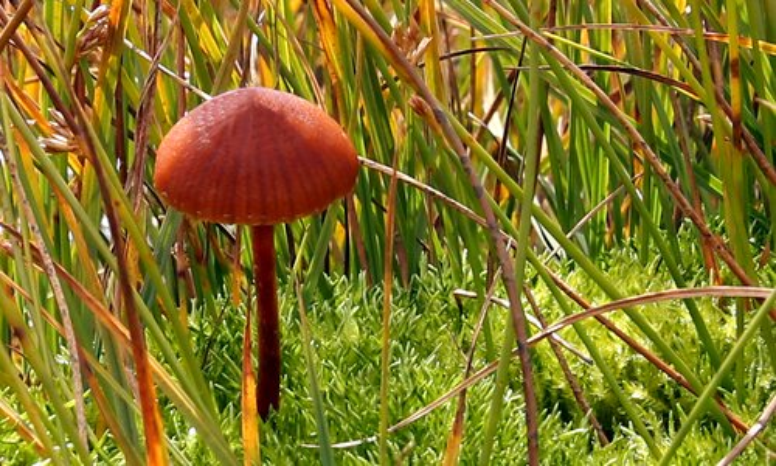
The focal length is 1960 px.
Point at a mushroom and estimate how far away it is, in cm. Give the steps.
Pixel: (256, 184)
Edge pixels: (250, 87), (266, 417)
Span in pixels = √((266 - 250)² + (417 - 87)²) = 330 px
True span ≈ 6.8 cm
Depth = focal length · true span / span in pixels = 1960 · 6.8 / 330 = 40.4 cm
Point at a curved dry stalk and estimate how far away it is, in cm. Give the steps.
Pixel: (595, 309)
Edge pixels: (306, 445), (772, 291)
Span in pixels = √((772 - 306)² + (445 - 291)²) = 491 px
True span ≈ 9.4 cm
Depth = focal length · true span / span in pixels = 1960 · 9.4 / 491 = 37.5 cm
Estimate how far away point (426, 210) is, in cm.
53.8
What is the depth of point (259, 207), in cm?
40.3
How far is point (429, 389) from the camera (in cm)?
44.8
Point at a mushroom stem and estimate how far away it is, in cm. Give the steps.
Pixel: (267, 320)
Edge pixels: (263, 226), (266, 418)
Span in pixels = √((266 - 263)² + (418 - 226)²) = 192 px
True span ≈ 4.3 cm
Depth = focal length · true span / span in pixels = 1960 · 4.3 / 192 = 43.9 cm
